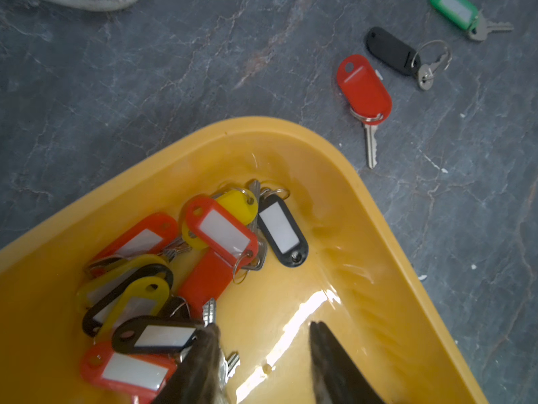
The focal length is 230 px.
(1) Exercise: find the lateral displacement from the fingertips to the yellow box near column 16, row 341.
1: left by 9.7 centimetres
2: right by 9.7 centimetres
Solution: 1
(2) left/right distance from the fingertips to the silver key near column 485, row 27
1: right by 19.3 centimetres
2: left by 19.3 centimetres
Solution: 1
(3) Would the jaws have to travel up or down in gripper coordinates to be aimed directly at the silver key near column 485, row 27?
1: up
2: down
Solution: 1
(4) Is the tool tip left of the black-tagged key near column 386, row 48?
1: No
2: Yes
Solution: 2
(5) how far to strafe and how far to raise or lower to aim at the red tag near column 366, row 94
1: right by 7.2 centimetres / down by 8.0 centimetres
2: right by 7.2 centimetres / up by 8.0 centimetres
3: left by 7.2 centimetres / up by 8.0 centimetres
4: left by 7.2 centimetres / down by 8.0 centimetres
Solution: 2
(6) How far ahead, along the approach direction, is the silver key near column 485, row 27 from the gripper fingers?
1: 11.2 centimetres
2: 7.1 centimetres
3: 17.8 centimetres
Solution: 3
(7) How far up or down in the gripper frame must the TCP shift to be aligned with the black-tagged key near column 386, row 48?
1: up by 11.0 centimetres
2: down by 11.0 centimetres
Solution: 1
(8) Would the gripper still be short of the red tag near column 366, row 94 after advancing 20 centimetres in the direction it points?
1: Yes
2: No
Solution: 2
